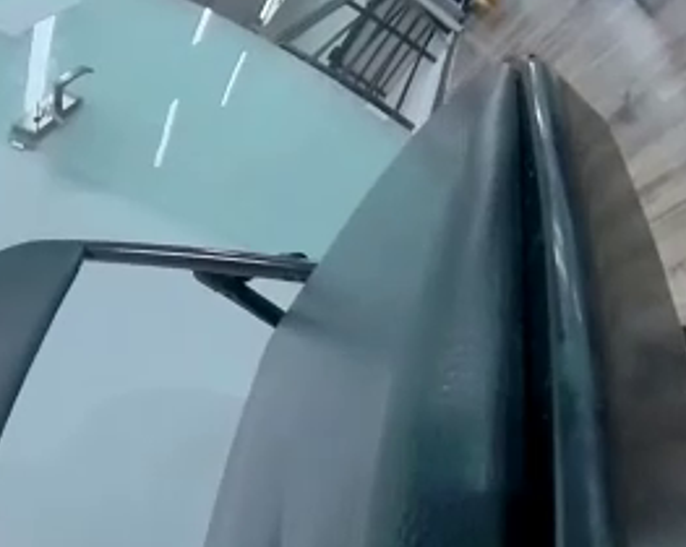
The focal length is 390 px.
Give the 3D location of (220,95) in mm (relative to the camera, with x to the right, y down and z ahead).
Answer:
(-344, -491, 1129)

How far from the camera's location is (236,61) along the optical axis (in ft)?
4.109

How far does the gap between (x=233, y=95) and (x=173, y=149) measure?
29.6 cm

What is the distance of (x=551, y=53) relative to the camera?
1.280m

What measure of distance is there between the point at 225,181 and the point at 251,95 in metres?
0.363

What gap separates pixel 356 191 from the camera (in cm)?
116.5

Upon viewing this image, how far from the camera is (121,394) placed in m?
0.684

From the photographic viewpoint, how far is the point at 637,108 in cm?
68.3

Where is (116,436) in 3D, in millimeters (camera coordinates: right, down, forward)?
(-405, 251, 637)

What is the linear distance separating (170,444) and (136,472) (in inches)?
3.01

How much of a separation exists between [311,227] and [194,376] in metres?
0.446

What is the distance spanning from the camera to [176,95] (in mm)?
1056

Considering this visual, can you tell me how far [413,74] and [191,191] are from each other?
233.4cm

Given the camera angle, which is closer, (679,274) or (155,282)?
(679,274)

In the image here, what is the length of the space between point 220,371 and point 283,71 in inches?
39.56

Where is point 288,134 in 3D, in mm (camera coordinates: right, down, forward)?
(-159, -390, 1168)

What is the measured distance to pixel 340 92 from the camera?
1.432 meters

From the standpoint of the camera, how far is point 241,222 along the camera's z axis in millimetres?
950

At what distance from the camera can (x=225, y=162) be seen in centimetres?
100.3
